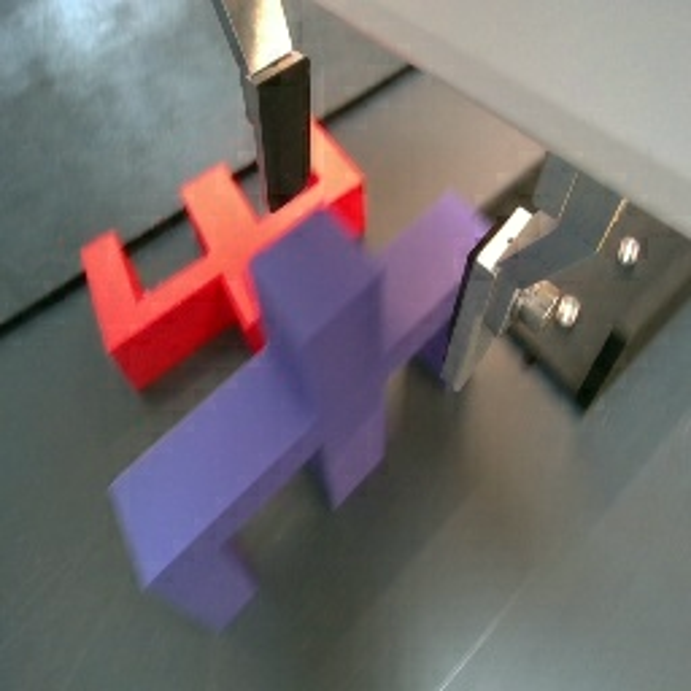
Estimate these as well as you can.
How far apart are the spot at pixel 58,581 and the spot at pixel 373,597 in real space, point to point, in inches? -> approx. 5.7 inches
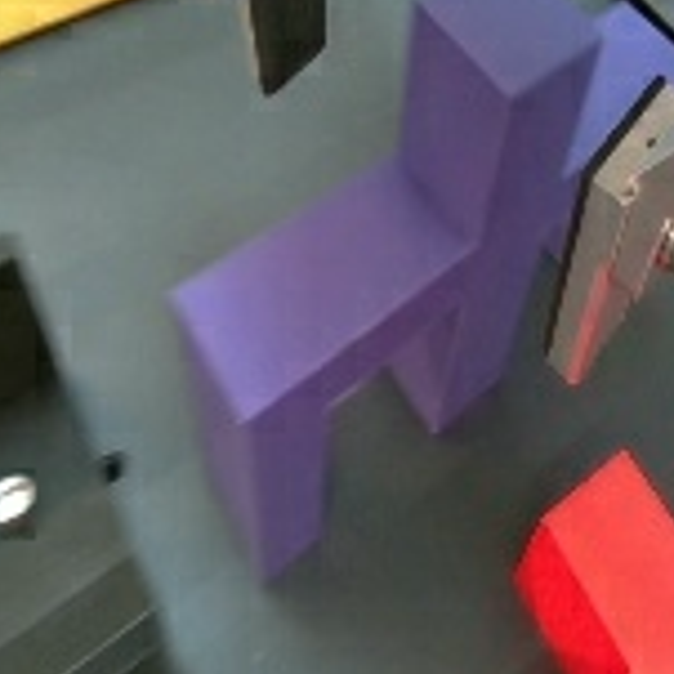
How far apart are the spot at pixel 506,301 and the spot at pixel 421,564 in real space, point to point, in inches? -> approx. 2.4 inches
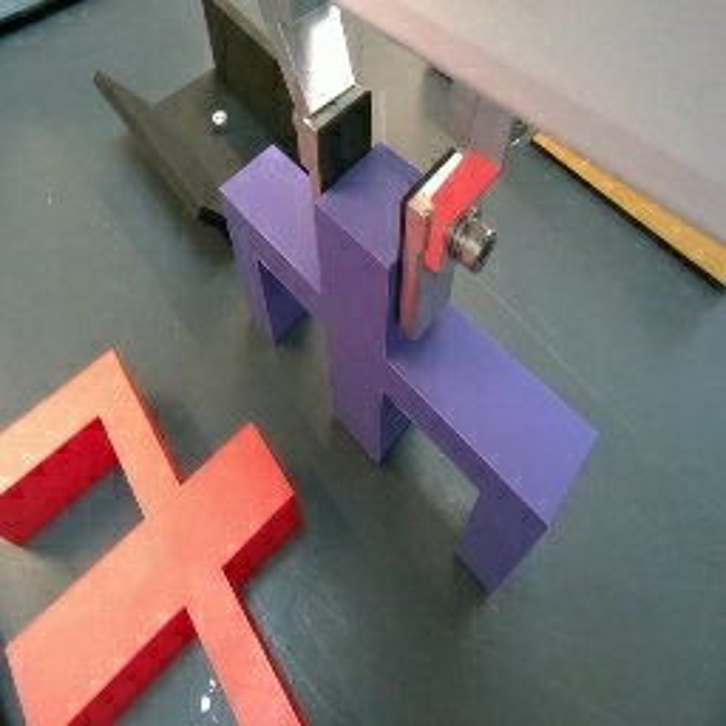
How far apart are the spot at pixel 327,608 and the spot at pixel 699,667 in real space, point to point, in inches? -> approx. 5.8 inches
